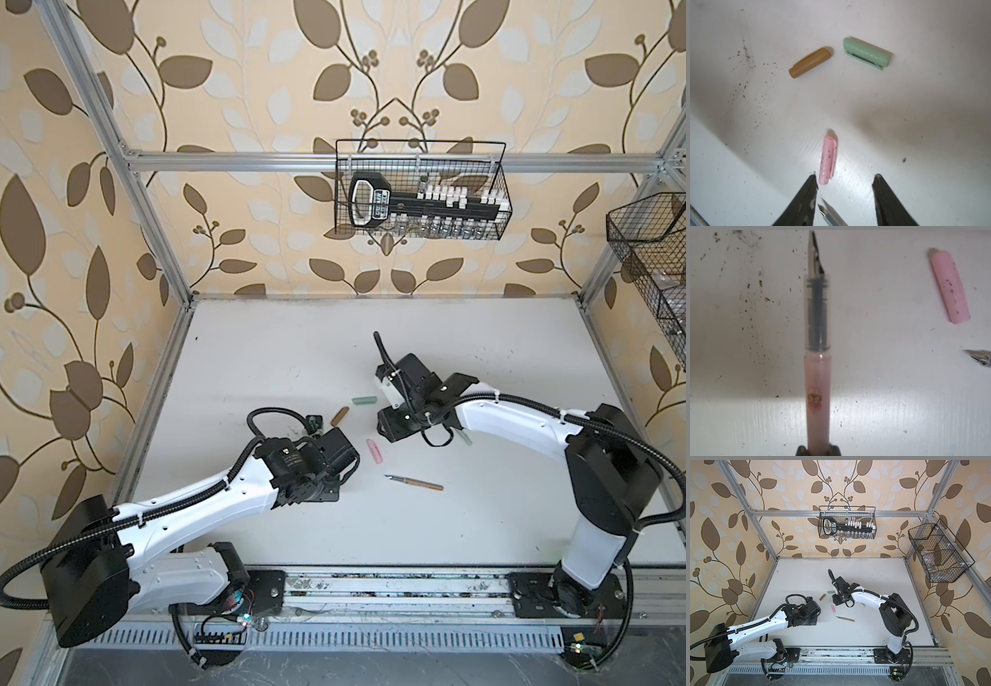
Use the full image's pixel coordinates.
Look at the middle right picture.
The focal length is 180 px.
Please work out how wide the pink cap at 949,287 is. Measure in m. 0.020 m
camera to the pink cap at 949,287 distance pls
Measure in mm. 155 mm
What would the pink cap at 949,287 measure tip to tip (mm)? 63 mm
